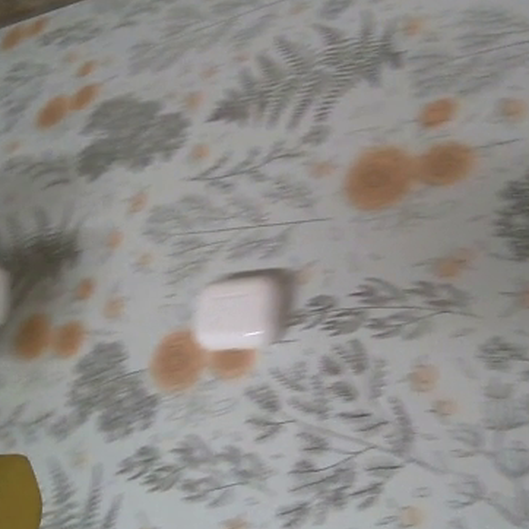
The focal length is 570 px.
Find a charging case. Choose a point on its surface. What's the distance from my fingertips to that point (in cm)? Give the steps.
Where the fingertips would meet: at (313, 478), depth ≈ 9.3 cm
Charging case: at (240, 309), depth ≈ 33.9 cm
Ahead = object depth - fingertip depth = 33.9 - 9.3 = 24.6 cm
Right of the fingertips ≈ -4.1 cm
Down from the fingertips ≈ -0.7 cm
Total distance = √(ahead² + right² + down²) = √(24.6² + (-4.1)² + (-0.7)²) = 24.9 cm
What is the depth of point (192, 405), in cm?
35.1
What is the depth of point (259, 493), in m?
0.31
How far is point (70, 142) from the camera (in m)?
0.52
